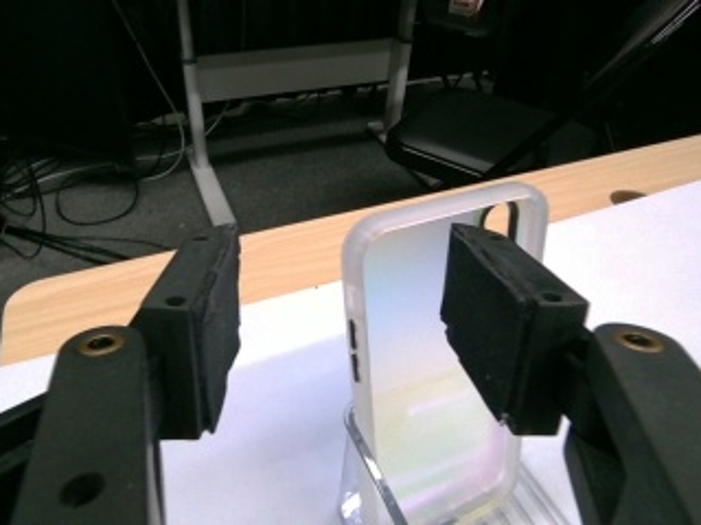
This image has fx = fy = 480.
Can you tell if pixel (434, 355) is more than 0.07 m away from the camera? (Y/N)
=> Y
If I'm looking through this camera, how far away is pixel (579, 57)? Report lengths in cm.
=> 128 cm
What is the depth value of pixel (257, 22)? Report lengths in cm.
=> 163 cm
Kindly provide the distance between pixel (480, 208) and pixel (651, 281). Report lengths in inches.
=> 11 in
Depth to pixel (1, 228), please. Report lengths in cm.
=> 132 cm
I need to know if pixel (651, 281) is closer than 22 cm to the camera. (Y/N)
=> N
